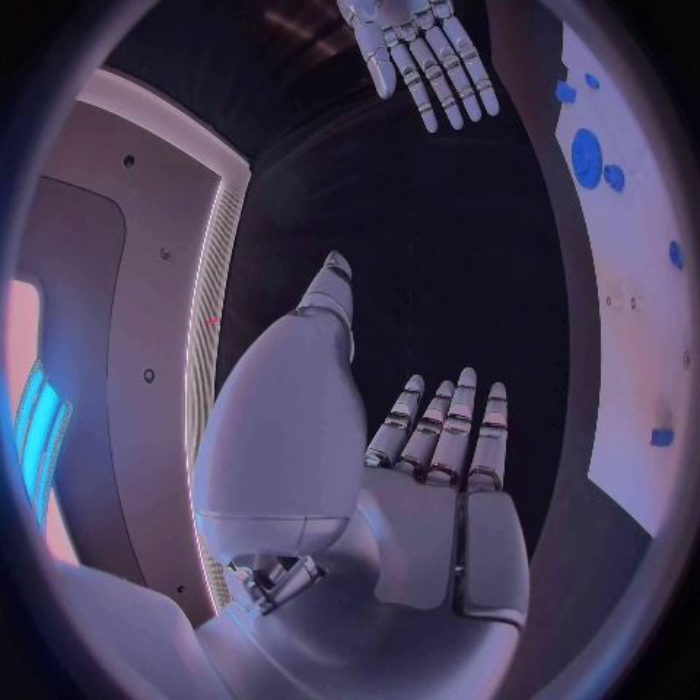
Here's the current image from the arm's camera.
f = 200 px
Which would the camera see as farther away: the point at [473, 330] or the point at [391, 200]? Answer: The point at [391, 200].
For this image, determine the depth of the point at [203, 295]. Answer: 1.08 meters.
Which is farther out, the point at [181, 420] or the point at [404, 314]? Answer: The point at [181, 420].
In this picture, how far from the camera is the point at [325, 194]? Answer: 0.80 meters.
What is the Euclidean distance between the point at [181, 420] and the point at [203, 295]? Answer: 0.66 meters.
